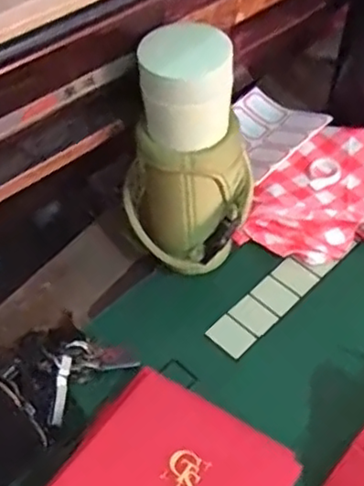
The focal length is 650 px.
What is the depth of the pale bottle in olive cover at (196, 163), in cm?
54.3
